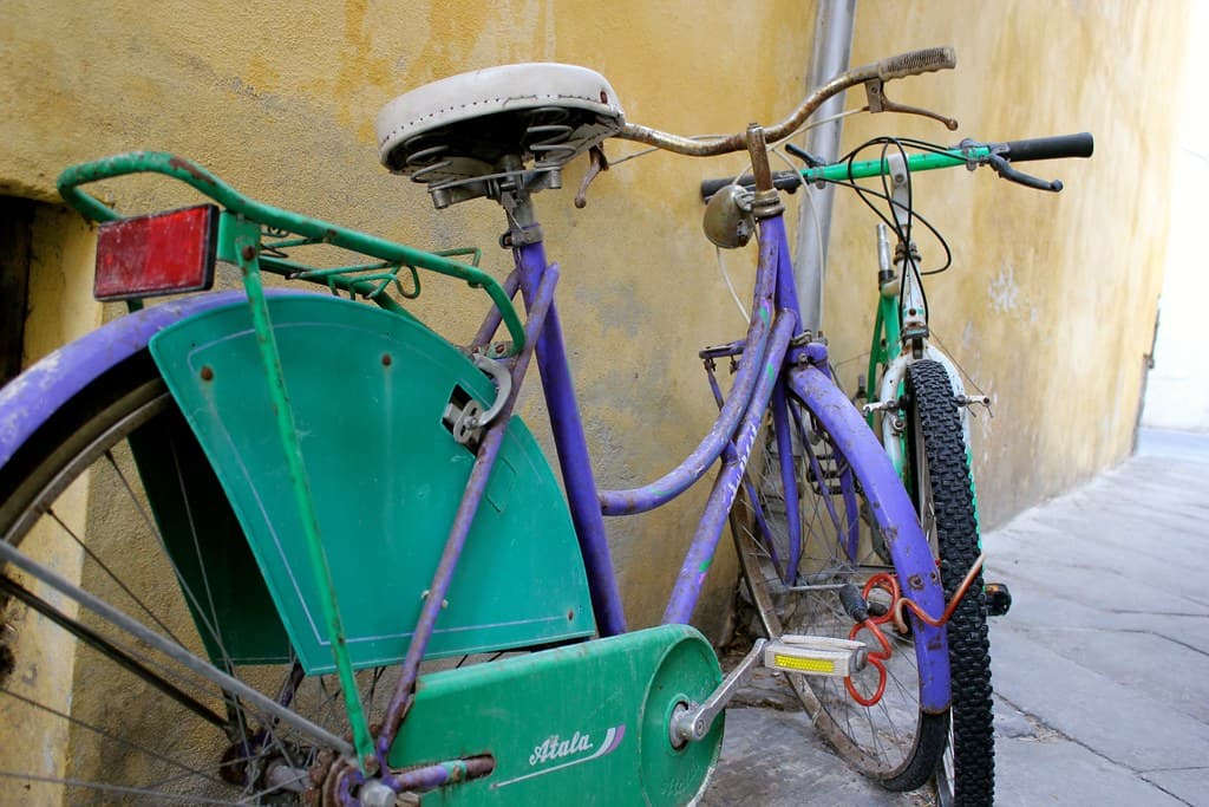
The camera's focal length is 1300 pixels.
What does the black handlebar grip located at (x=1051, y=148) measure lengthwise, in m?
It comes to about 0.120 m.
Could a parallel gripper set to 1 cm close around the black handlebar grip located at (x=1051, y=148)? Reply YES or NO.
NO
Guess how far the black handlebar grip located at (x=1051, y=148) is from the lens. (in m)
It's 1.722 m away.
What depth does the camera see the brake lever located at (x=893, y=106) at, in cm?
159.2 cm.
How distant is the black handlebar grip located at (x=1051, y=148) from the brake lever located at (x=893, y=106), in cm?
Straight line: 27.2 cm.
